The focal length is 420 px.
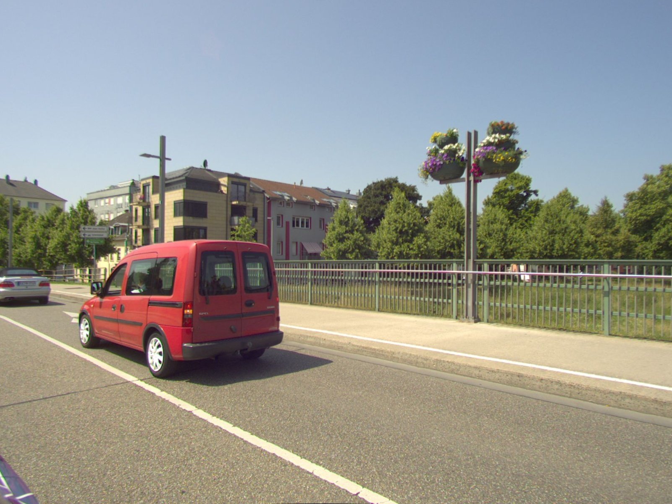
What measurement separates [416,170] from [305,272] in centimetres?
502

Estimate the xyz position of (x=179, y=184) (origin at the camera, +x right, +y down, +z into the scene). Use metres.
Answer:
(-17.42, -7.29, 46.20)

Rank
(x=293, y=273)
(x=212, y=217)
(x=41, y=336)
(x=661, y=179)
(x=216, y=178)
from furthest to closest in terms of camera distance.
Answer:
(x=661, y=179) > (x=216, y=178) > (x=212, y=217) > (x=41, y=336) > (x=293, y=273)

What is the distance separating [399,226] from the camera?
3412 cm

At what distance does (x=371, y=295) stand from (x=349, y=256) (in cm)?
2726

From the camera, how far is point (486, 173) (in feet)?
28.6

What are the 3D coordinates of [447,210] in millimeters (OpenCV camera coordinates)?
(10466, -3754, 39620)

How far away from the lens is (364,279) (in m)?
10.9

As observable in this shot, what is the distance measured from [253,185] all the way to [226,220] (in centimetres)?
746

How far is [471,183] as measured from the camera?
9071 mm

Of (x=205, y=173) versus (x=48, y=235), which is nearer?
(x=48, y=235)

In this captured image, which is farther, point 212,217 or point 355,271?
point 212,217

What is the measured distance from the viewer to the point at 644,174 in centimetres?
6306

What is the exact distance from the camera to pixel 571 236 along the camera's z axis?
4498cm

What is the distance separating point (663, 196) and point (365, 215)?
39.6 metres

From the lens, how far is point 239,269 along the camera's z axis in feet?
15.4

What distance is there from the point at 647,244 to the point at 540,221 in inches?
760

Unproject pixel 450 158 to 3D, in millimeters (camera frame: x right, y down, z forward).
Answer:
(2446, -1958, 9084)

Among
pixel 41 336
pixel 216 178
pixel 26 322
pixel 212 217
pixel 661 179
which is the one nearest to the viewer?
pixel 41 336

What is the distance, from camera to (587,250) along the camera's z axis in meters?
50.0

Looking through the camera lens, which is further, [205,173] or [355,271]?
[205,173]

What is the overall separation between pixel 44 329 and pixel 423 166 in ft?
30.8

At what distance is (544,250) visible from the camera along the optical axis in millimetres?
45217
